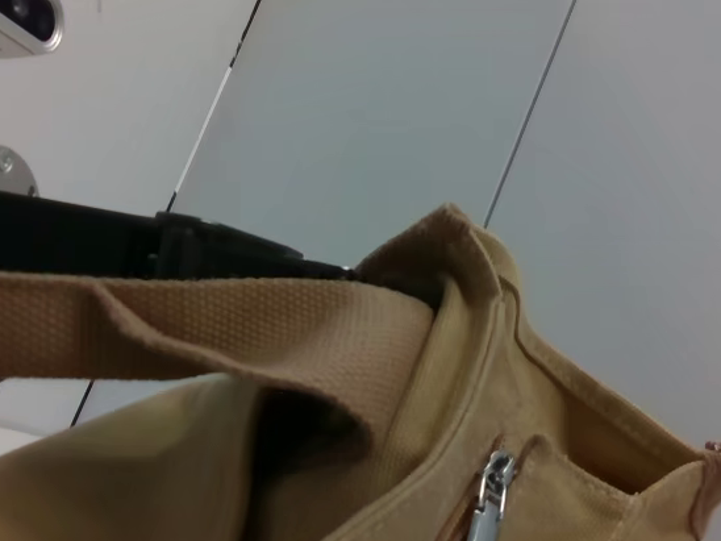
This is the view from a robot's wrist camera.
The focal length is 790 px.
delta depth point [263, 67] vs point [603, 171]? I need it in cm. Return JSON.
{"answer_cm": 30.2}
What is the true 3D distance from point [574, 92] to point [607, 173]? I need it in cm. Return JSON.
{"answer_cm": 8.0}
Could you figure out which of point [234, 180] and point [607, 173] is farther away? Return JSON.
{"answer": "point [234, 180]"}
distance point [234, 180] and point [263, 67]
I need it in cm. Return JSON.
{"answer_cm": 13.7}
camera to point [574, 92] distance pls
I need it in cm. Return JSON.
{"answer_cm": 64.2}
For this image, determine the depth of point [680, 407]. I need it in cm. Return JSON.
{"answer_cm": 52.4}
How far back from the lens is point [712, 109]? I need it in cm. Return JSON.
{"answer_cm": 56.9}
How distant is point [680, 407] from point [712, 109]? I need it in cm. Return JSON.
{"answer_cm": 21.3}
